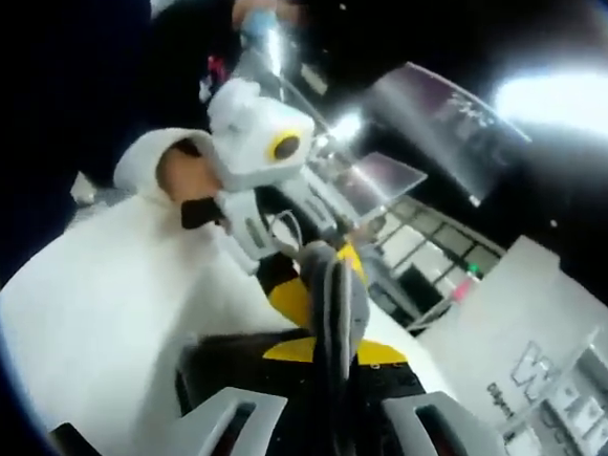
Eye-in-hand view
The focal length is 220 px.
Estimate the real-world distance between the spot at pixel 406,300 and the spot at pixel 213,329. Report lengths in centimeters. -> 257.3 centimeters
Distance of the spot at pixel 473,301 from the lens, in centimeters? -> 201.0 centimeters
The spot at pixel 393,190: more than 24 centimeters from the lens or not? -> yes
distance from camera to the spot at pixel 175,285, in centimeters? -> 15.4 centimeters
